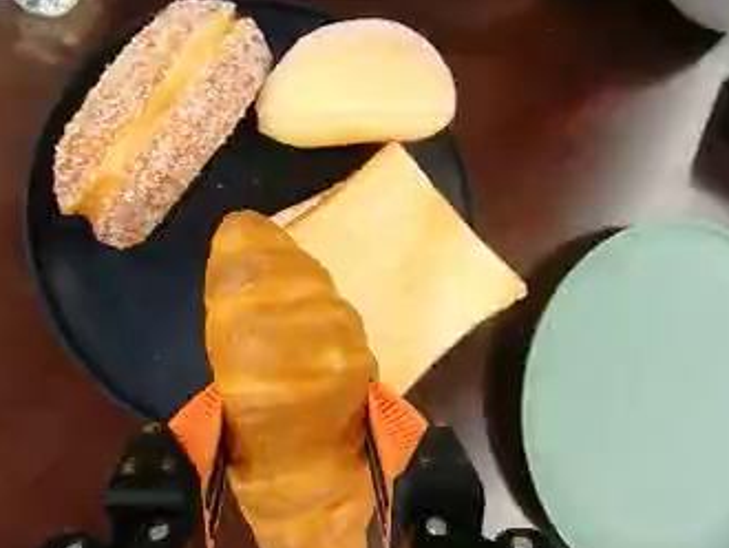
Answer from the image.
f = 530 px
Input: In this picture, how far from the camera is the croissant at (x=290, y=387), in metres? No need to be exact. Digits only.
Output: 0.16
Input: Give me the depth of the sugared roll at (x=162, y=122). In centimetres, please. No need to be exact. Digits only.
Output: 24
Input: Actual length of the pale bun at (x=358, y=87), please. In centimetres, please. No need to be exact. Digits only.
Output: 10
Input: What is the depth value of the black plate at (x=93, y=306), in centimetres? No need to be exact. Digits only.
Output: 28
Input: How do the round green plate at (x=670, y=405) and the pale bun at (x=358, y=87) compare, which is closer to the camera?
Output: pale bun
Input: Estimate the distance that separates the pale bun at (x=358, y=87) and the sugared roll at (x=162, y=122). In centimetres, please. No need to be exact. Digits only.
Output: 10
